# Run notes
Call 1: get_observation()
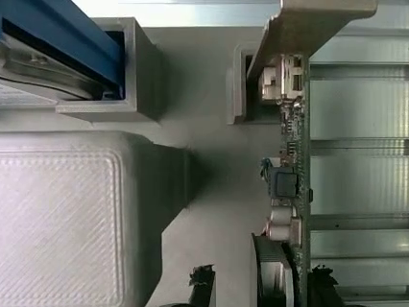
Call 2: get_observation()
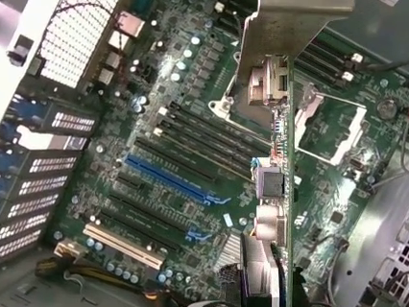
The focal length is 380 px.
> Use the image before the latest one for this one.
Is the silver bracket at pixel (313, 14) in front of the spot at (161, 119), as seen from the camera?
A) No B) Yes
B
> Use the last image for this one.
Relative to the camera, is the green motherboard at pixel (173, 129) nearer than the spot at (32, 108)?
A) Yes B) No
B
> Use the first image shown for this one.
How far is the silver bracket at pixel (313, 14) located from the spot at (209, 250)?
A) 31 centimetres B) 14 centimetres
B
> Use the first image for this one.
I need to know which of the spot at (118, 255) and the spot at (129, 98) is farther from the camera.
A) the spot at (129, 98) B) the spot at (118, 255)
A
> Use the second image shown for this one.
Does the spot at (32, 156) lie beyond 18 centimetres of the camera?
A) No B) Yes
B
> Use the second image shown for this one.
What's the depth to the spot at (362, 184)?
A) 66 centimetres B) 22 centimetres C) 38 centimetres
C
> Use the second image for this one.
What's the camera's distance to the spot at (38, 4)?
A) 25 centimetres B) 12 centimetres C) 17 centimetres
A
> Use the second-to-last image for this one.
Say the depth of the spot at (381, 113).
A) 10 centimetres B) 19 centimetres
B
